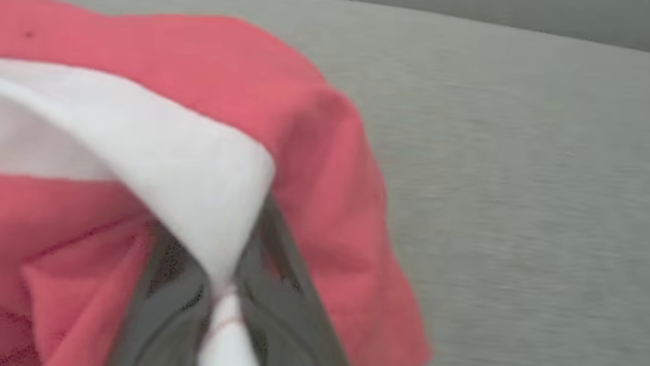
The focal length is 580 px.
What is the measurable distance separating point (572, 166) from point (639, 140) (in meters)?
0.05

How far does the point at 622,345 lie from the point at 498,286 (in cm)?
4.0

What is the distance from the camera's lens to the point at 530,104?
0.27 metres

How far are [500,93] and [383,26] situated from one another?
0.07 m

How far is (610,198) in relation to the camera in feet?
0.79

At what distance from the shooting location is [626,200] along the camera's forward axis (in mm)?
243

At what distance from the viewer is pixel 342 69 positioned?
0.26m

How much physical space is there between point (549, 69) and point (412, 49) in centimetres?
6.8

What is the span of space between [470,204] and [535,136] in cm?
5.7

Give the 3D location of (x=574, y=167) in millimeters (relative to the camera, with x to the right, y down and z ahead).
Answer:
(97, -7, 249)

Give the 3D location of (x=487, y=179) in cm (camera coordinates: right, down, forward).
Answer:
(6.0, -0.2, 23.3)

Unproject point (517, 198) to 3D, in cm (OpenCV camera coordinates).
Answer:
(6.9, 0.5, 23.0)

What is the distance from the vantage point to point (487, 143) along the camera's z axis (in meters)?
0.25

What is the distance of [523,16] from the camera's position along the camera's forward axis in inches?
17.88

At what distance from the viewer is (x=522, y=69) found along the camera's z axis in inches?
11.55

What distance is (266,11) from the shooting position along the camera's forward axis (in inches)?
11.21

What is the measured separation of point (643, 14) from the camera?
468 millimetres
